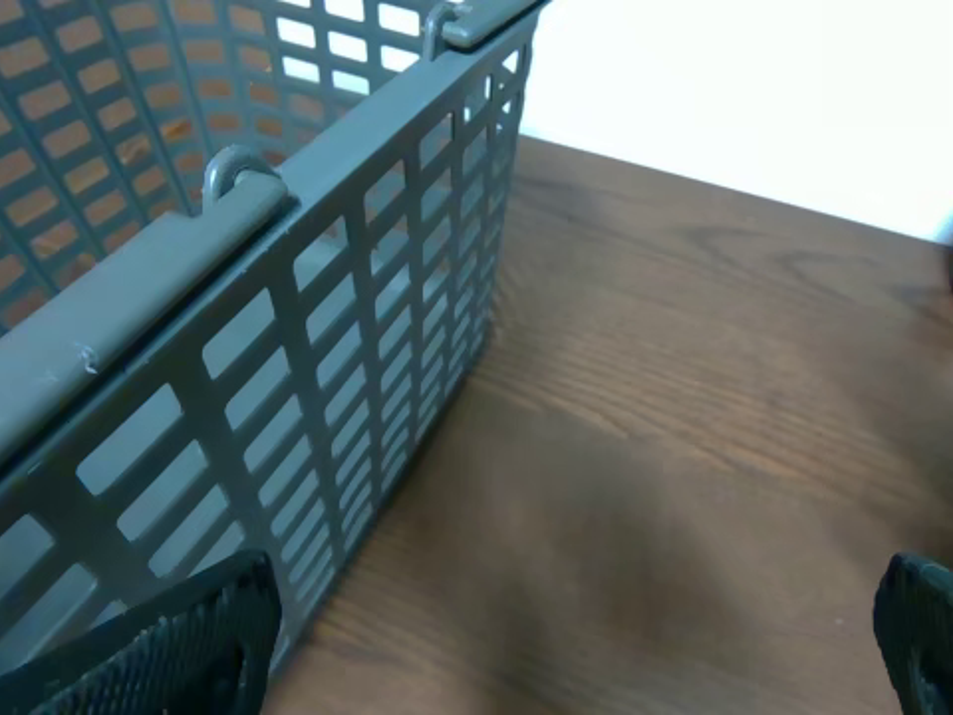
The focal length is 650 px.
Say how far the tool tip is from the basket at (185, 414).
a: 33.7 cm b: 10.8 cm c: 59.7 cm d: 19.1 cm
b: 10.8 cm

